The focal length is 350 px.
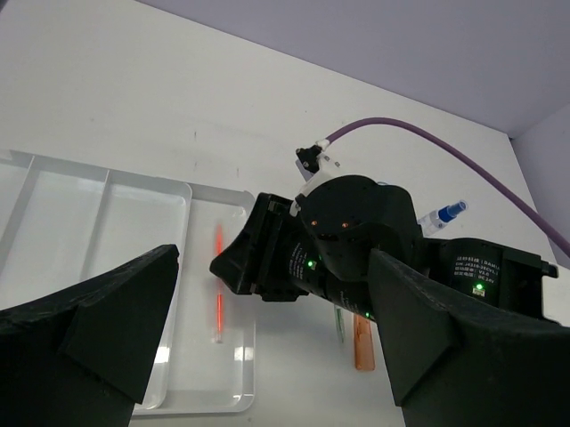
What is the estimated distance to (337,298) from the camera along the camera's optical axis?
0.28 m

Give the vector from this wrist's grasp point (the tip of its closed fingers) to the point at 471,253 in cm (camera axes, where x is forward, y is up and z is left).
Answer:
(9.0, -0.9, -13.5)

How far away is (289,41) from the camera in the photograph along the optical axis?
68.5 cm

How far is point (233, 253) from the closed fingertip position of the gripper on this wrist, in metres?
0.21

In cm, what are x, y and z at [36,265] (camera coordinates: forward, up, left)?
(37.7, -5.3, 27.1)

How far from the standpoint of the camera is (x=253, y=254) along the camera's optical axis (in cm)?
32.6

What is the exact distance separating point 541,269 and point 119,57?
60.6 cm

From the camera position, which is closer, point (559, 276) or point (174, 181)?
point (559, 276)

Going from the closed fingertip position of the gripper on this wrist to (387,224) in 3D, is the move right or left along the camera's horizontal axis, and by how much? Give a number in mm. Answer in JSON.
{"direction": "right", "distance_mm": 66}

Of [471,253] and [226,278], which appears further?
[226,278]

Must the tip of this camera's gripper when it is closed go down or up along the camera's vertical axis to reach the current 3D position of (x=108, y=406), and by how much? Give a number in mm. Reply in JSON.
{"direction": "down", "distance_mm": 35}

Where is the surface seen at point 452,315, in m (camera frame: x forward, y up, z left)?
(0.077, -0.022, -0.037)

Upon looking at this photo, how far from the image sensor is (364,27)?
66.0cm

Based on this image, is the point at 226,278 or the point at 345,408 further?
the point at 345,408

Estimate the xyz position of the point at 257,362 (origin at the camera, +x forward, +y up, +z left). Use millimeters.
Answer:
(427, -179, 34)

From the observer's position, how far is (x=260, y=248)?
32.7 cm

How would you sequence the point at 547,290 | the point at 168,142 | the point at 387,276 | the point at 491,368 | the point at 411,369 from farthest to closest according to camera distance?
1. the point at 168,142
2. the point at 547,290
3. the point at 387,276
4. the point at 411,369
5. the point at 491,368

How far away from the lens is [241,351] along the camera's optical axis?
16.59 inches

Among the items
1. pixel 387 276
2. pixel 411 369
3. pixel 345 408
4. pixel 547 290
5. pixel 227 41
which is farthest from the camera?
pixel 227 41

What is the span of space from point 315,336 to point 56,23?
602mm

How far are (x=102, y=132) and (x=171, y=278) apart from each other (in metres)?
0.42

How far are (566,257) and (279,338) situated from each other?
2.403 feet

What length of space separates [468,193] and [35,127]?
778 mm

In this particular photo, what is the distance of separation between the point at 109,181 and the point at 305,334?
1.055 feet

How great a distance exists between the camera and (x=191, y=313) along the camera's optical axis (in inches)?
16.45

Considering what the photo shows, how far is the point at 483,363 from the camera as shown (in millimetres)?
63

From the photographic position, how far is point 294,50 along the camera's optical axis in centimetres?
70.3
